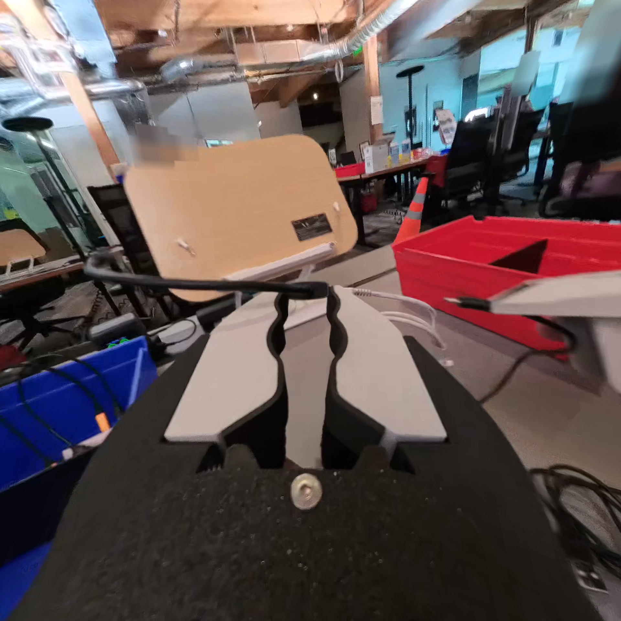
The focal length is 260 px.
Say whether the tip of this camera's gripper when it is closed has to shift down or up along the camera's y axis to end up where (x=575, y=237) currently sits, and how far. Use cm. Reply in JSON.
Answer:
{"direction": "up", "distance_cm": 10.2}

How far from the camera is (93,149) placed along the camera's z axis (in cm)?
460.0

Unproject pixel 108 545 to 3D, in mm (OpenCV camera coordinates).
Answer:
(-33, 39, 43)

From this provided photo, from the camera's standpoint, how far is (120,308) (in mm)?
2710

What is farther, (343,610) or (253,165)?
(253,165)

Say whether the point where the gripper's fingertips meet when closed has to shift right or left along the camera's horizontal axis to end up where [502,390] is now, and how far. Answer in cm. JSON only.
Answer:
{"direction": "right", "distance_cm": 21.2}

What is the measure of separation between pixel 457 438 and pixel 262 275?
1.229 feet

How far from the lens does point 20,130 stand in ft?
8.776

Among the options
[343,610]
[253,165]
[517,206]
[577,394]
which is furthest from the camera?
[517,206]

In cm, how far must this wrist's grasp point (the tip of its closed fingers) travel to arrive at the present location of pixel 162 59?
672.7

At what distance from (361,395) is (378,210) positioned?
5.432 meters

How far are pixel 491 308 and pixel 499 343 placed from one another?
0.259m

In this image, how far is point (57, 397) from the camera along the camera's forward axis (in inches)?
12.63

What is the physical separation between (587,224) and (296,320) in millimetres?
477

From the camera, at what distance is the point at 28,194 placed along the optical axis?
413.4cm

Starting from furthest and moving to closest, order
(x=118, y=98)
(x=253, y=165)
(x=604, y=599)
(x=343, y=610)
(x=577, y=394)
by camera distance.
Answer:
(x=118, y=98) → (x=253, y=165) → (x=577, y=394) → (x=604, y=599) → (x=343, y=610)

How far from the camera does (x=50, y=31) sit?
2.951m

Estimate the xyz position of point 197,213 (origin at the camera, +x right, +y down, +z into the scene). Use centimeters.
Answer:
(-17.7, -15.0, 40.6)

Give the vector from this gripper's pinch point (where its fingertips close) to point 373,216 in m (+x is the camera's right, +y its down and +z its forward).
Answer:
(1.094, -1.624, 4.404)

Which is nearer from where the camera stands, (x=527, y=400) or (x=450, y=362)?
(x=527, y=400)

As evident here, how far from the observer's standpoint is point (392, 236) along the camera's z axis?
3.272 m

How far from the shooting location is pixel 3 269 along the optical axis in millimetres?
1997

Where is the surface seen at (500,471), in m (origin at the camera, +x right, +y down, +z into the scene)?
(0.041, 0.034, 0.056)

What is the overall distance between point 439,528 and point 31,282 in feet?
8.373

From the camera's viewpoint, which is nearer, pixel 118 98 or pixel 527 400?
pixel 527 400

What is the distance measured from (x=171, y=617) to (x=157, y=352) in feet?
1.787

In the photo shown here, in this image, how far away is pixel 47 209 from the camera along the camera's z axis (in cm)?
402.1
